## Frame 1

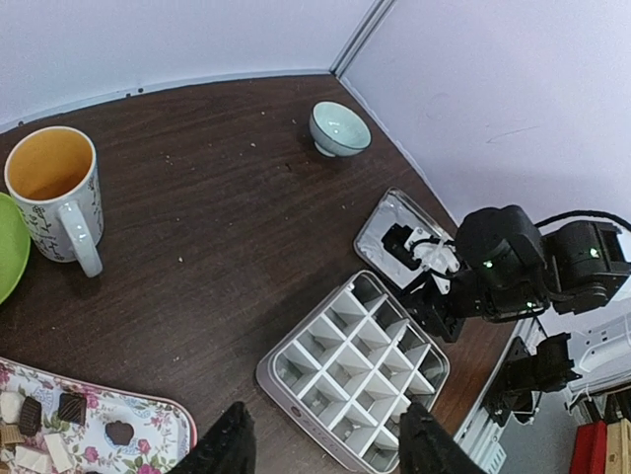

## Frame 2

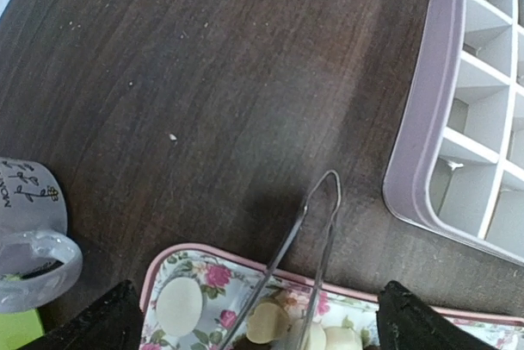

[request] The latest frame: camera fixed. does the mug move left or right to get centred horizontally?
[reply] Right
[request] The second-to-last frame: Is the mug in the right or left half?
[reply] Left
